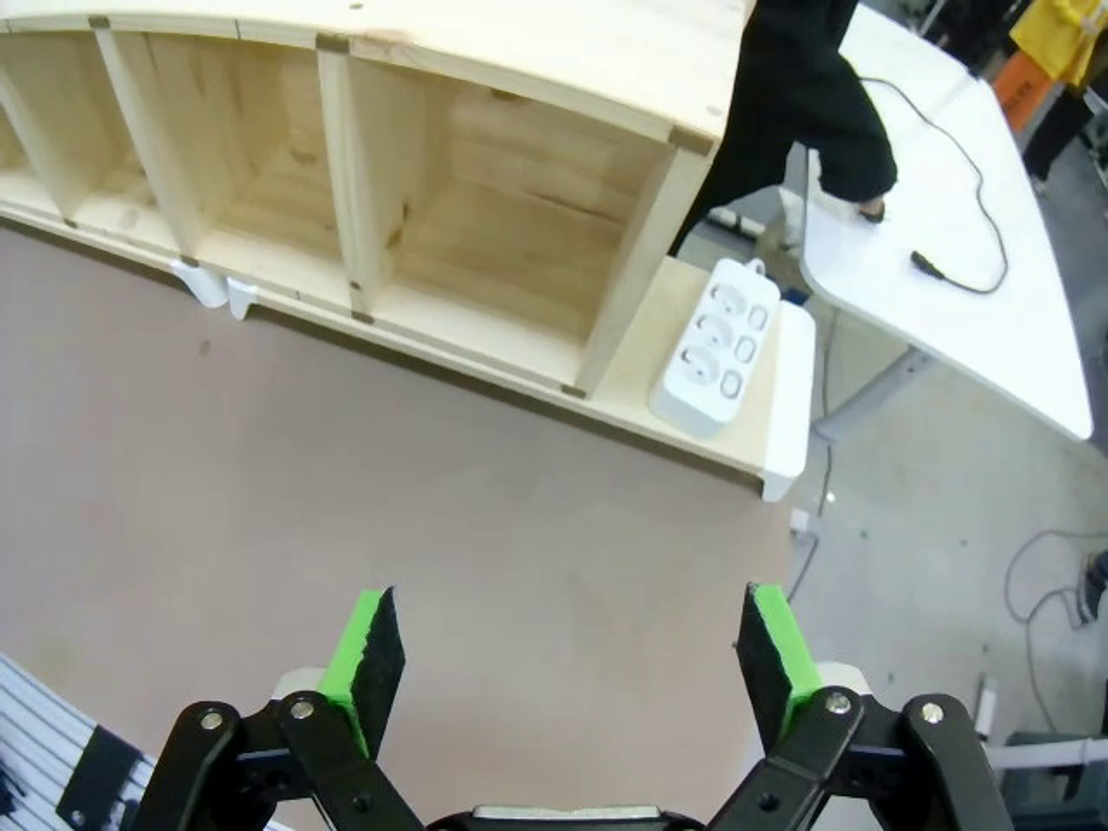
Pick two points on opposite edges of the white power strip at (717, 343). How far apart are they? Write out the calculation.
Physical size ~ 6.9 cm
Edge pixels: (686, 327), (755, 363)
Size in pixels = sqrt((755 - 686)**2 + (363 - 327)**2) = 78 px
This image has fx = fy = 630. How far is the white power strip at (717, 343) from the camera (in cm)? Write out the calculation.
Depth = focal length * physical size / size in pixels = 630 * 6.9 / 78 = 55.7 cm
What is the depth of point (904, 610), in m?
1.553
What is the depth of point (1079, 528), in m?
1.816
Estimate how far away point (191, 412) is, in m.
0.510
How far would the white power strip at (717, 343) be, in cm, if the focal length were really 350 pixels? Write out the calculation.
Depth = focal length * physical size / size in pixels = 350 * 6.9 / 78 = 31.0 cm
